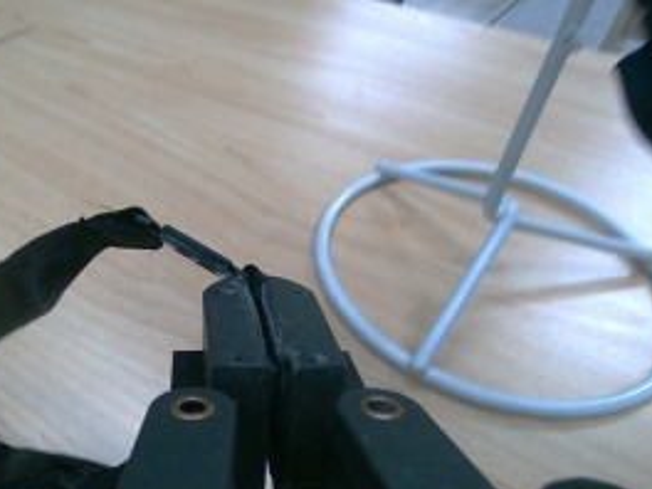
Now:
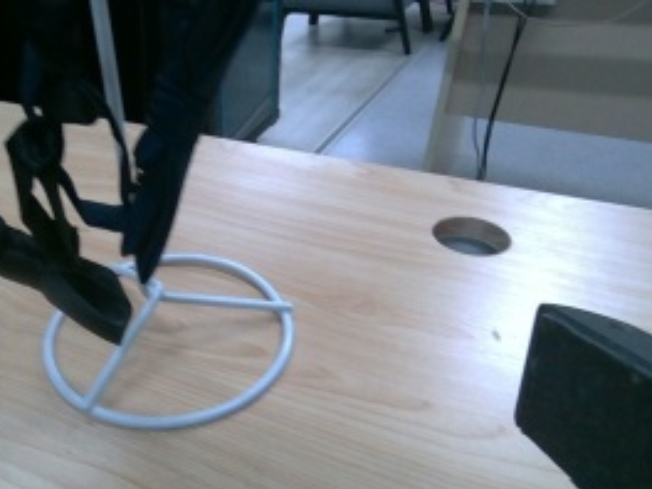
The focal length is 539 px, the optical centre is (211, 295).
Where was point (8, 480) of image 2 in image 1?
hidden
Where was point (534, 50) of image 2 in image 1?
out of view
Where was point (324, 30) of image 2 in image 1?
out of view
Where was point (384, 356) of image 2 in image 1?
out of view
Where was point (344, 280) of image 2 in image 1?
out of view
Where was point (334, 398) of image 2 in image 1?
out of view
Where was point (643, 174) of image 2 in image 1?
out of view
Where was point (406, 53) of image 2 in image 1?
out of view
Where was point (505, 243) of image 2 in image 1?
out of view
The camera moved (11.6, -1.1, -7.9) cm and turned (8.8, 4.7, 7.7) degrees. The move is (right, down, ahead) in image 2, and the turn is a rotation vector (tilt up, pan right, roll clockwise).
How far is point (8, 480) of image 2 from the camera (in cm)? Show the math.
In image 1: hidden, so can't triangulate
Depth ≈ 23.2 cm
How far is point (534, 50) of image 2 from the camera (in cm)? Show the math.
In image 1: out of view, so can't triangulate
Depth ≈ 120.1 cm
